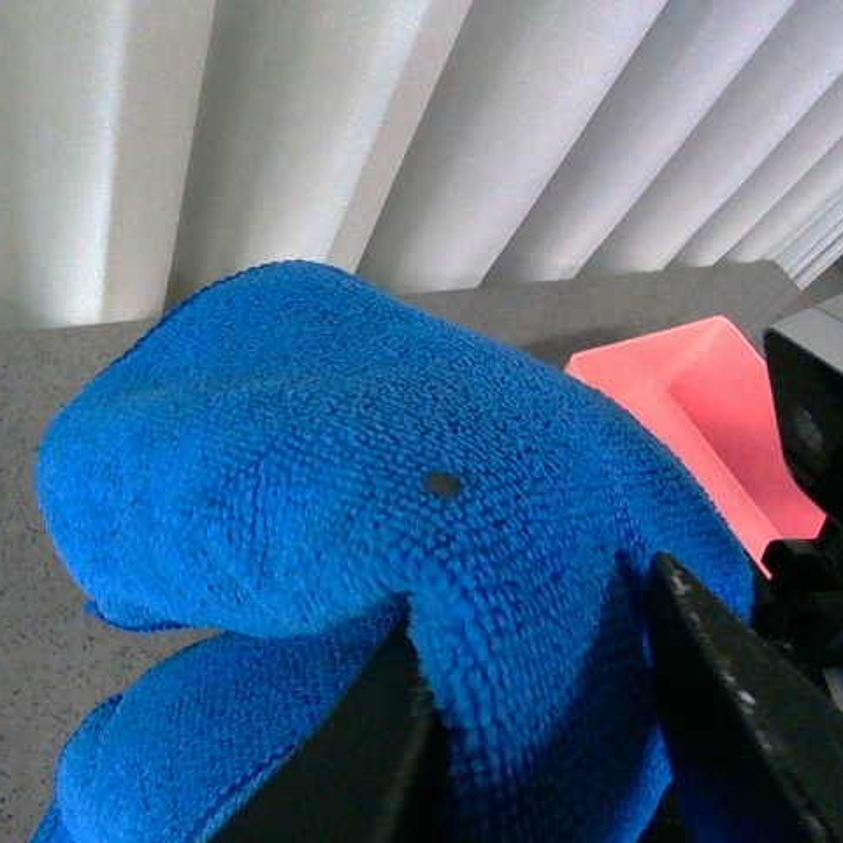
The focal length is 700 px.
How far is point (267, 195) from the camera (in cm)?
50.1
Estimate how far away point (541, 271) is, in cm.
75.6
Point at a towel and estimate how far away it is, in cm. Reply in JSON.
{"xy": [309, 457], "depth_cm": 8.5}
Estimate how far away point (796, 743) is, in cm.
6.5
